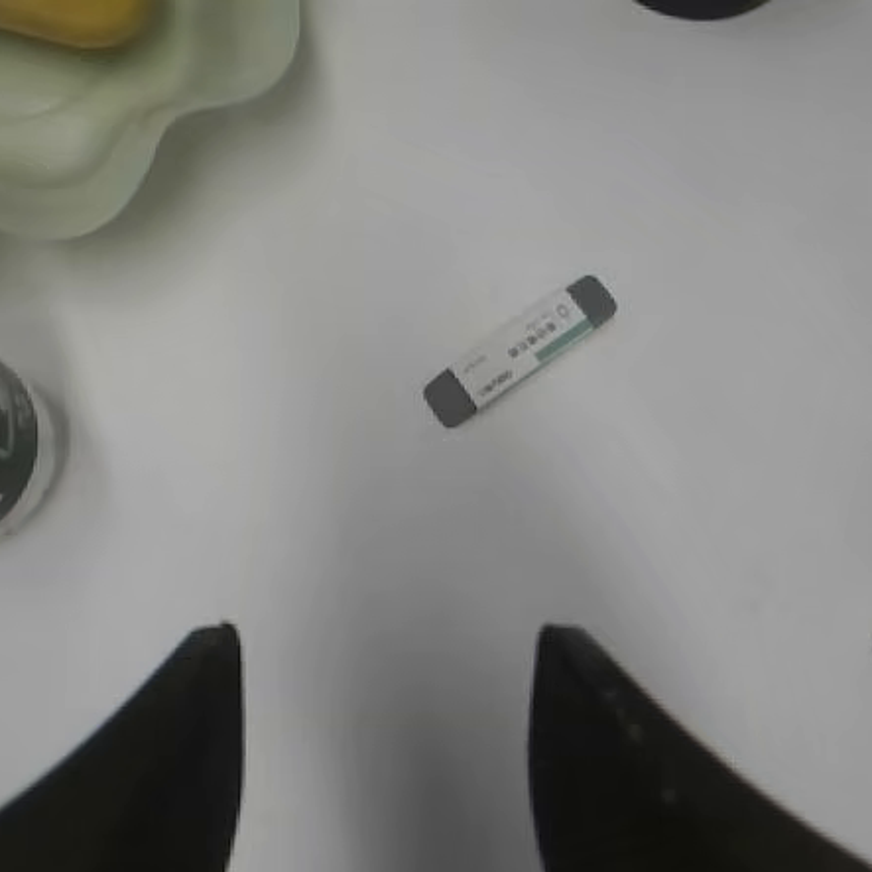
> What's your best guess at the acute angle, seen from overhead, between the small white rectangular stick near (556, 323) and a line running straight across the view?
37 deg
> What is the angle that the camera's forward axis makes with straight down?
11 deg
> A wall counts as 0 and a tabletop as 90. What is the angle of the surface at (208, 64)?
55 deg
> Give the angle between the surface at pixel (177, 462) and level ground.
0 deg
